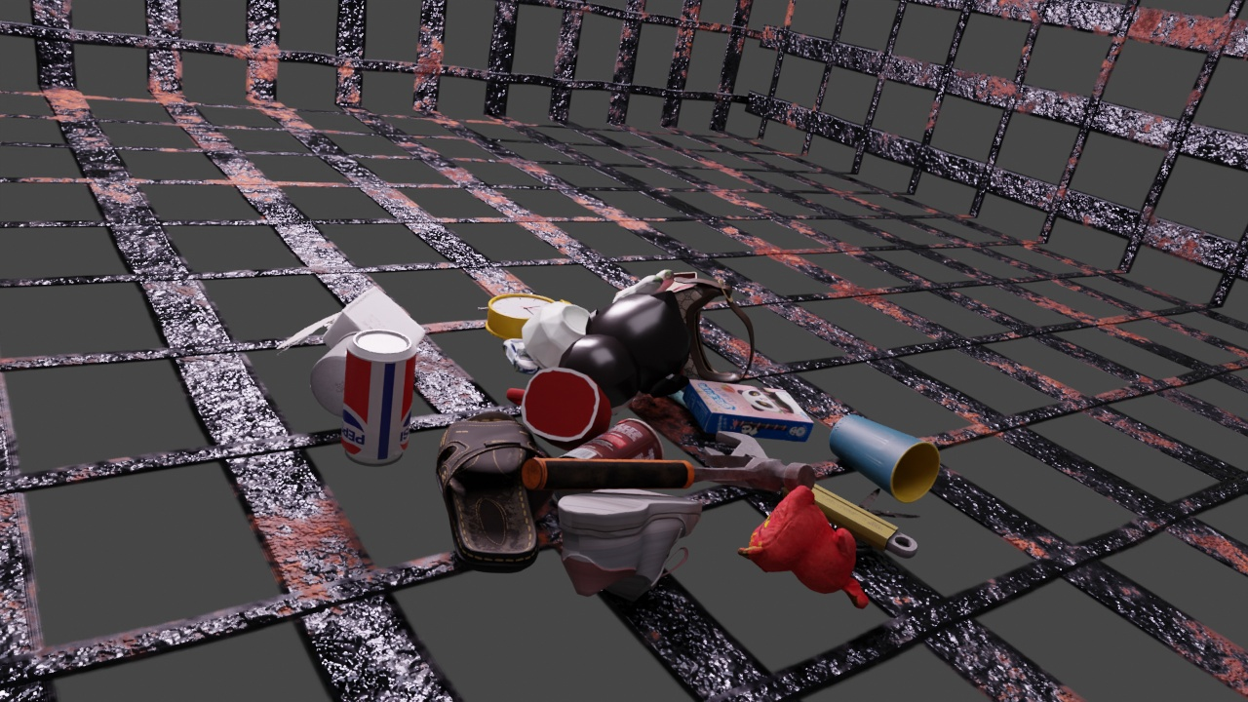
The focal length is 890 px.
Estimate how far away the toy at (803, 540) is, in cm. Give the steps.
Edges: (767, 516), (866, 606)
Physical size across the view ≈ 13.1 cm
Size in pixels = √((866 - 767)² + (606 - 516)²) = 134 px
Distance = focal length · physical size / size in pixels = 890 · 13.1 / 134 = 87.0 cm
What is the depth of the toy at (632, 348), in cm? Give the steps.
Edges: (562, 354), (690, 353)
Physical size across the view ≈ 16.1 cm
Size in pixels = √((690 - 562)² + (354 - 353)²) = 128 px
Distance = focal length · physical size / size in pixels = 890 · 16.1 / 128 = 111.9 cm
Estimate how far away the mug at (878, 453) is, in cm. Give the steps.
Edges: (829, 436), (936, 478)
Physical size across the view ≈ 14.2 cm
Size in pixels = √((936 - 829)² + (478 - 436)²) = 115 px
Distance = focal length · physical size / size in pixels = 890 · 14.2 / 115 = 109.9 cm
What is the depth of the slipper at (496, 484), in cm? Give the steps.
Edges: (492, 412), (492, 572)
Physical size across the view ≈ 16.1 cm
Size in pixels = 572 - 412 = 160 px
Distance = focal length · physical size / size in pixels = 890 · 16.1 / 160 = 89.6 cm
